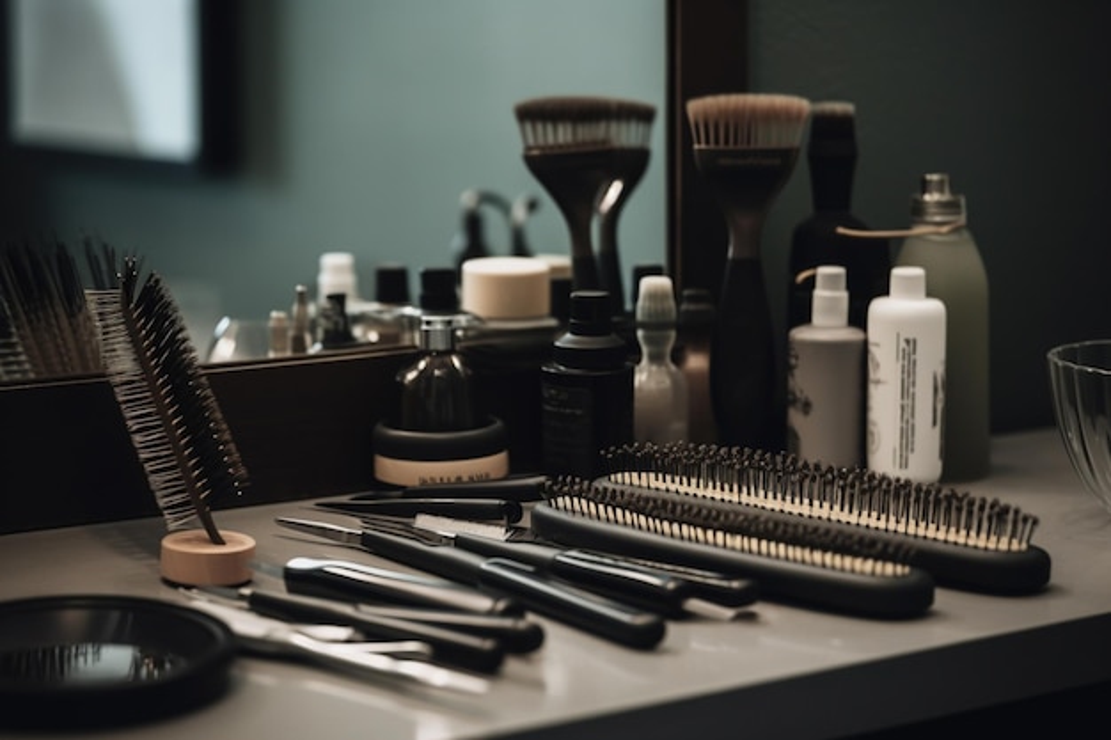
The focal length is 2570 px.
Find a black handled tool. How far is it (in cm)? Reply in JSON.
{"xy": [508, 584], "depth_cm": 114.1}
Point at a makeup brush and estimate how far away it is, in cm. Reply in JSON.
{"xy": [744, 203], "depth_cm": 137.0}
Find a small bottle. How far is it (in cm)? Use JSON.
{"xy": [961, 327], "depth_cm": 137.2}
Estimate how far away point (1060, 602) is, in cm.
116.0
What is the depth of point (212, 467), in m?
1.207
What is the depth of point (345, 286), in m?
1.403
